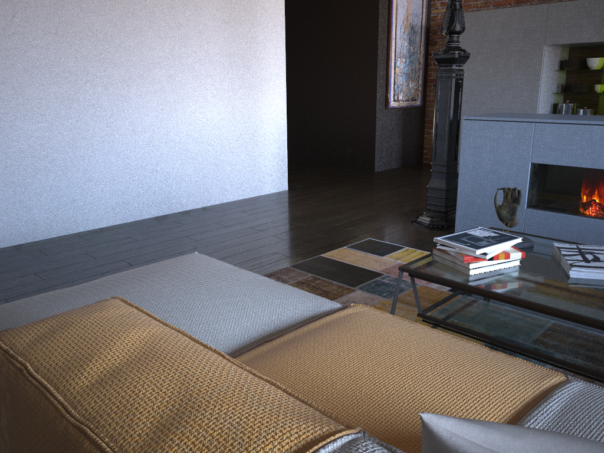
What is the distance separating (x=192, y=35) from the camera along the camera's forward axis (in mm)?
4353

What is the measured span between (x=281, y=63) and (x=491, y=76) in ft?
7.63

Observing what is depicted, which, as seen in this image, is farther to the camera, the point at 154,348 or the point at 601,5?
the point at 601,5

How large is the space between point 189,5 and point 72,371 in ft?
13.4

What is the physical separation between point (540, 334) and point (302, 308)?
865 mm

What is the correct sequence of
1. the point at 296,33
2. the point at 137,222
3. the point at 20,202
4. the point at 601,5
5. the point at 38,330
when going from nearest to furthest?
1. the point at 38,330
2. the point at 20,202
3. the point at 137,222
4. the point at 601,5
5. the point at 296,33

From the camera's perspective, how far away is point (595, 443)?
69cm

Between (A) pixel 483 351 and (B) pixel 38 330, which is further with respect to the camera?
(A) pixel 483 351

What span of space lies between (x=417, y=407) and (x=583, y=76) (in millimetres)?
5761

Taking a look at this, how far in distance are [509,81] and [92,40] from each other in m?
4.12

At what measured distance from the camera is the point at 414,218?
4.22 metres

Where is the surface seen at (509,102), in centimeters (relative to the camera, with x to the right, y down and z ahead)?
(222, -136, 559)

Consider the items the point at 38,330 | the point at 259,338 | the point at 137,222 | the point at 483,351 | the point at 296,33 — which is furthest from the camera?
the point at 296,33

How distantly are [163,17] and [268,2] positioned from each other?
3.79 ft

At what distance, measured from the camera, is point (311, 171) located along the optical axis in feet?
21.6

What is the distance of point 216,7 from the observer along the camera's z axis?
4474mm

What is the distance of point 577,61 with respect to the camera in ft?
17.9

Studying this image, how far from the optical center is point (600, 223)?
3088 mm

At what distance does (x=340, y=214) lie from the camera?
174 inches

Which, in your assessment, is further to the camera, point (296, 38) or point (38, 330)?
point (296, 38)

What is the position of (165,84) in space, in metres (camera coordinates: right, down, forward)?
(-1.11, -1.19, 4.26)

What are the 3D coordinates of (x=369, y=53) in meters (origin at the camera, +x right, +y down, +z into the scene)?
(0.80, -2.09, 6.23)

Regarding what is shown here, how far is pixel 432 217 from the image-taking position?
401 cm
